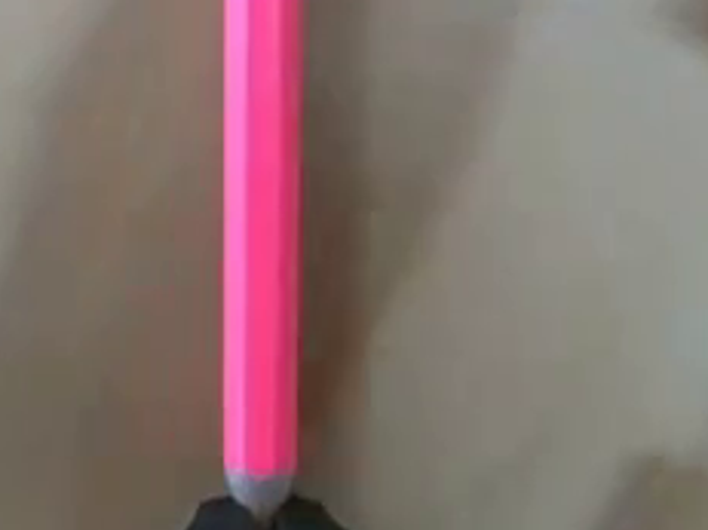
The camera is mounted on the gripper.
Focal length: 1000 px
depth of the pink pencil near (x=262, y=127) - 10.2 cm
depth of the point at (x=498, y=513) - 10.9 cm
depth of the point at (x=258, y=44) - 10.2 cm
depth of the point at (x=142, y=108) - 10.5 cm
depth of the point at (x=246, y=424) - 10.0 cm
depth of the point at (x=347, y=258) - 10.7 cm
